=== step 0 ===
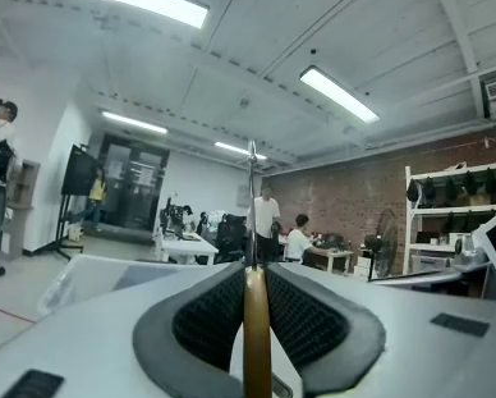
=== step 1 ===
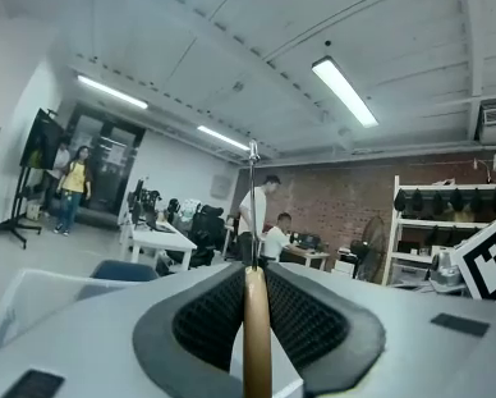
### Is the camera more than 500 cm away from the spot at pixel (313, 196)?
no

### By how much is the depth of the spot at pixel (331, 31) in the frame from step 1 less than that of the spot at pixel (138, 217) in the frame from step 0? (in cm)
339 cm

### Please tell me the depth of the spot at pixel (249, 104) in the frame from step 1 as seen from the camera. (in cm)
286 cm

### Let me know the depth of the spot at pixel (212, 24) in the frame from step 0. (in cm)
136 cm

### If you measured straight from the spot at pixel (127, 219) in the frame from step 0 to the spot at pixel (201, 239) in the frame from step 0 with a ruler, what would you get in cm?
307 cm

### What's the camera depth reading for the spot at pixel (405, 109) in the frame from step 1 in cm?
192 cm

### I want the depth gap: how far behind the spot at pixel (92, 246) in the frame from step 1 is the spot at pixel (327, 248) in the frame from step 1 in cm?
67 cm

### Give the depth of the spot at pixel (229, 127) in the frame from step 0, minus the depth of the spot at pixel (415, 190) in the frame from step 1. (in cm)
182 cm

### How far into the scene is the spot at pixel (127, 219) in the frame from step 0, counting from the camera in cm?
448 cm

